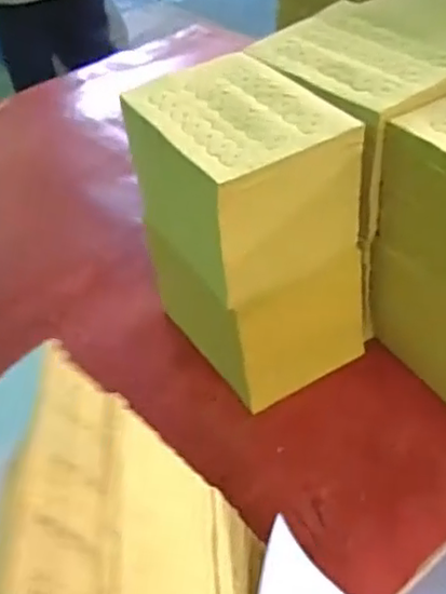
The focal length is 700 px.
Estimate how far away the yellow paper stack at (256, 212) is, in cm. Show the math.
Edges: (231, 52), (297, 391)
True size ≈ 28.1 cm
Size in the image = √((297 - 231)² + (391 - 52)²) = 345 px
Distance from the camera = focal length × true size / size in the image = 700 × 28.1 / 345 = 57.0 cm
